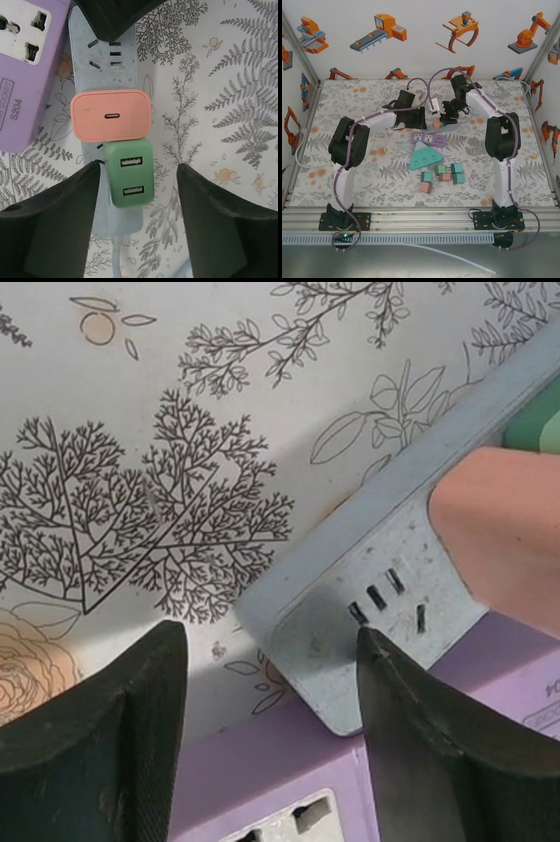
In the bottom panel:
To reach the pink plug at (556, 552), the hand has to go right.
